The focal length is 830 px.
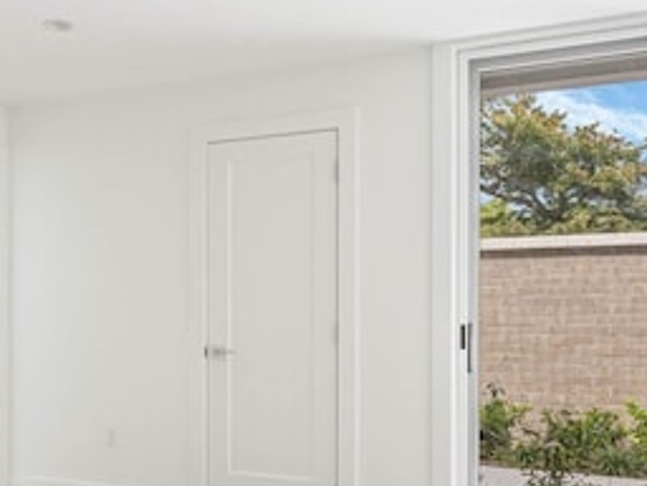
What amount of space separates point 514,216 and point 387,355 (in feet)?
3.03

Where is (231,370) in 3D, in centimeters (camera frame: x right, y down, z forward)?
(-52, 72, 457)

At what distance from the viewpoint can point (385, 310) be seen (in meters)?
4.31

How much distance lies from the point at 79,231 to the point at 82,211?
4.9 inches

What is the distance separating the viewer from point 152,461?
183 inches

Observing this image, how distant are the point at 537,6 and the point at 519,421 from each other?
6.36 feet

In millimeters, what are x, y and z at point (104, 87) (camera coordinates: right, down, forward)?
(-1288, -904, 4829)

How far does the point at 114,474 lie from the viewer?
471 cm

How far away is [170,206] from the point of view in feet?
15.6

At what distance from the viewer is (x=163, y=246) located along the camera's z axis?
4.75m

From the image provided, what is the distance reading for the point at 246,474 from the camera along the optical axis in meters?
4.48

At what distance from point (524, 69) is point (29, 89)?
2.72 metres

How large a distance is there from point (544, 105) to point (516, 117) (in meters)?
0.14

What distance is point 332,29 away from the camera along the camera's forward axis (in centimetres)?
405

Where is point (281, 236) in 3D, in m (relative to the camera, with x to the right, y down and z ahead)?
(-0.24, -0.03, 4.53)

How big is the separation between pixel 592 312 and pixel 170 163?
236cm

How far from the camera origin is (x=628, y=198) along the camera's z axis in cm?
421

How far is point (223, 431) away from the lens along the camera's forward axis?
14.9ft
